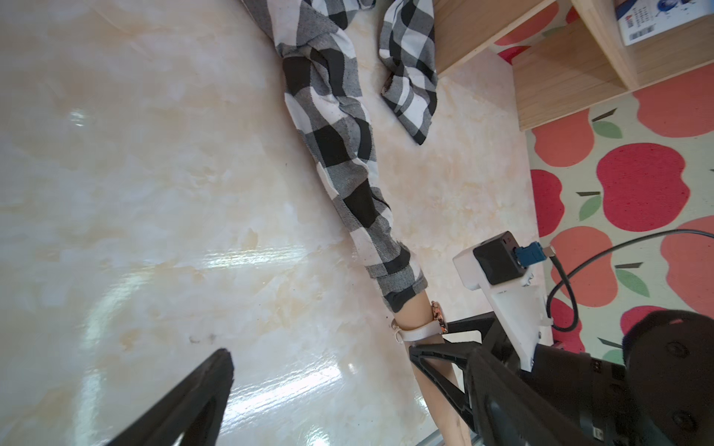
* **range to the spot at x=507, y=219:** 21.8 inches.
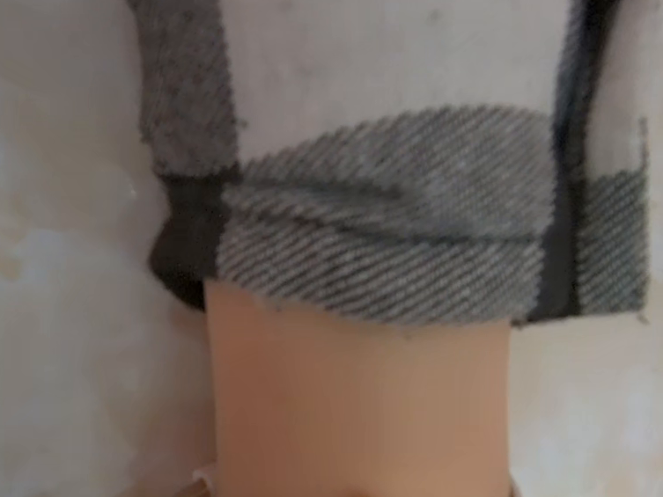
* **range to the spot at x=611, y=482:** 6.2 inches.
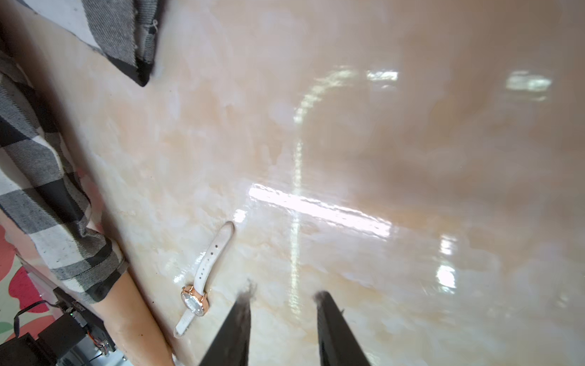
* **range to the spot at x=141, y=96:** 6.0 inches.
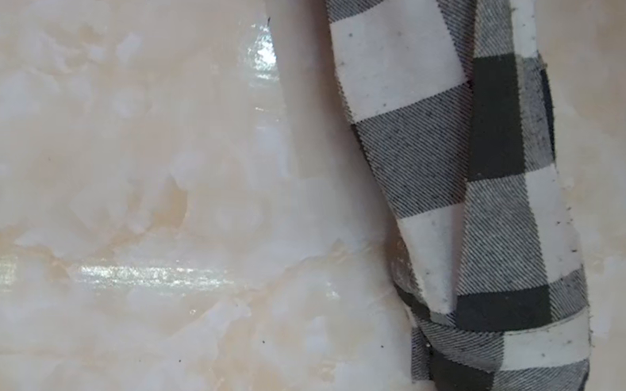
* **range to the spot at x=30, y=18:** 7.8 inches.
